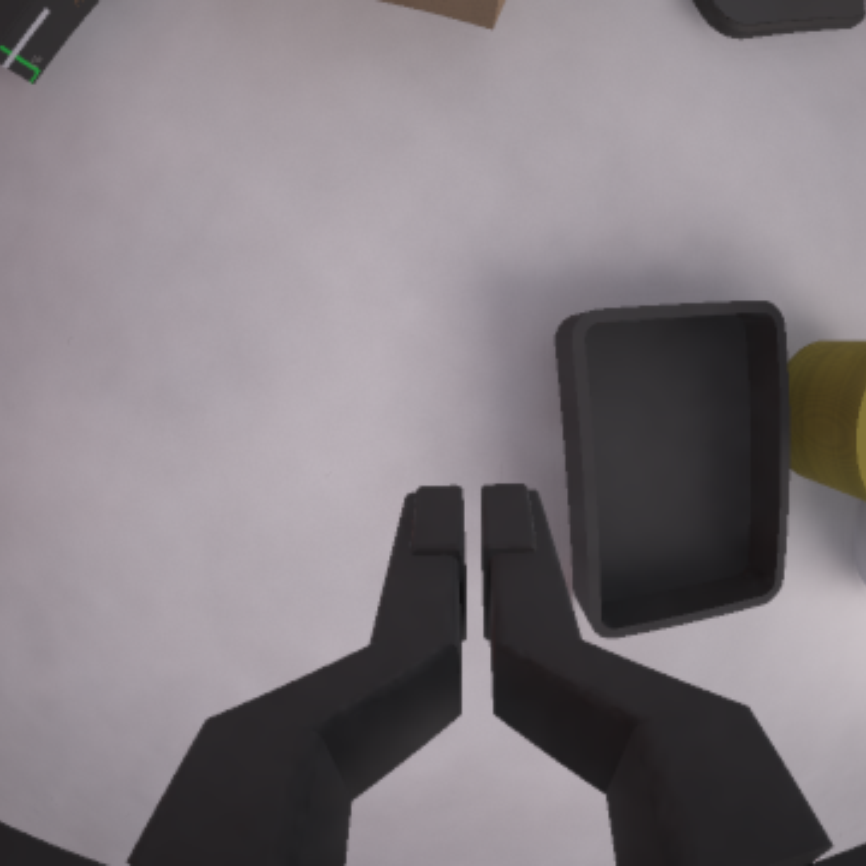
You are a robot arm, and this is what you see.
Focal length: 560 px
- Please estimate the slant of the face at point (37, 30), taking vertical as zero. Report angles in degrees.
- ~0 deg
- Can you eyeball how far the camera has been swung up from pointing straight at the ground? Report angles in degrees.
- ~8 deg
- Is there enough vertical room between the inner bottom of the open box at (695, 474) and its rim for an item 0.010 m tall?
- yes
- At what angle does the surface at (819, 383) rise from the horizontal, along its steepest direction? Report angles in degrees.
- ~90 deg
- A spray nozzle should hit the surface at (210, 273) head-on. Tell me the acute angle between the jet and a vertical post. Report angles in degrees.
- ~0 deg
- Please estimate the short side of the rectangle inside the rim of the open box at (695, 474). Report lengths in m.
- ~0.050 m
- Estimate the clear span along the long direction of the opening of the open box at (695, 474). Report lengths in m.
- ~0.074 m
